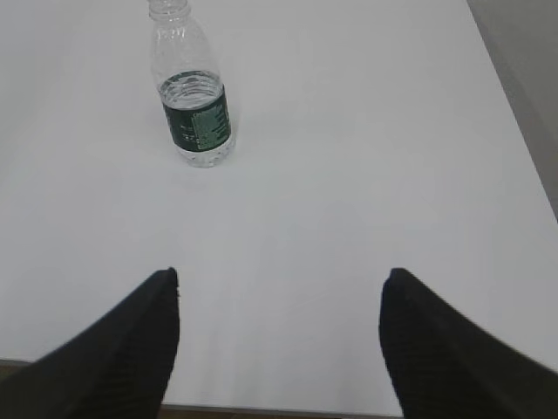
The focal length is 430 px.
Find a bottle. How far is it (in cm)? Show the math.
Pixel: (185, 70)
Edges: (158, 90), (218, 71)
Apparent span = √((218 − 158)² + (90 − 71)²) = 63 px
Real span ≈ 5.5 cm
Distance = focal length × real span ÷ apparent span = 430 × 5.5 ÷ 63 = 37.5 cm
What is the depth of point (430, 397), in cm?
8.6
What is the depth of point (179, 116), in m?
0.390
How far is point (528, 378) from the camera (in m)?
0.068
